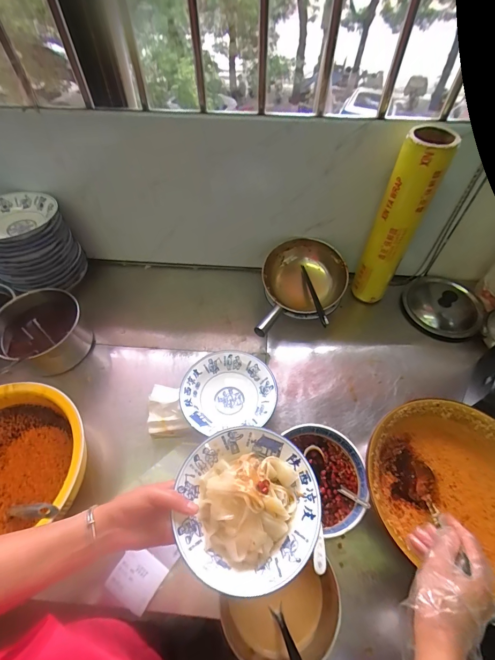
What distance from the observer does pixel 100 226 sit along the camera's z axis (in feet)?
2.849

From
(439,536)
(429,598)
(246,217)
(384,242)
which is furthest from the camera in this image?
(246,217)

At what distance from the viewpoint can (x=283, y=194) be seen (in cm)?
78.0

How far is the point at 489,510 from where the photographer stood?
0.536 meters

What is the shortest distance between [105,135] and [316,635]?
947 millimetres

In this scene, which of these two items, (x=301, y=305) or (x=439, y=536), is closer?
(x=439, y=536)

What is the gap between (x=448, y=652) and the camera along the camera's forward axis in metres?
0.310

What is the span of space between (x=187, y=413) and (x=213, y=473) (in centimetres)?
19.0

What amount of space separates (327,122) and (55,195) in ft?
2.147

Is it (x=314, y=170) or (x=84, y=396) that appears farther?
(x=84, y=396)

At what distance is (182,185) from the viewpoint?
2.563ft

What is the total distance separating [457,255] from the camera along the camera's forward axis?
830mm

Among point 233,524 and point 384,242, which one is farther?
point 384,242

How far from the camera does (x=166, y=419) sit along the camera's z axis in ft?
2.148

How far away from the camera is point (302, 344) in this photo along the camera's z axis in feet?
2.717

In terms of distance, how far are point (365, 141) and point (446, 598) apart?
0.724 meters

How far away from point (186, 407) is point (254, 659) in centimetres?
38.7

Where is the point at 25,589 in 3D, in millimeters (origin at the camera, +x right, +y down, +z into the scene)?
(-251, 295, 360)

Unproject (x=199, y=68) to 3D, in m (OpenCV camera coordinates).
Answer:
(-0.082, -0.444, 0.538)

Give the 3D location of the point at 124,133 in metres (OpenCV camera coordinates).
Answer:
(-0.249, -0.397, 0.640)

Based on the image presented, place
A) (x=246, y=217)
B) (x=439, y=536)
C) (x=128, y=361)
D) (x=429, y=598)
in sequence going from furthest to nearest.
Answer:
1. (x=246, y=217)
2. (x=128, y=361)
3. (x=439, y=536)
4. (x=429, y=598)

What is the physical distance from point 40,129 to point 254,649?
3.170 feet

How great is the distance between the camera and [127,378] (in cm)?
75.7
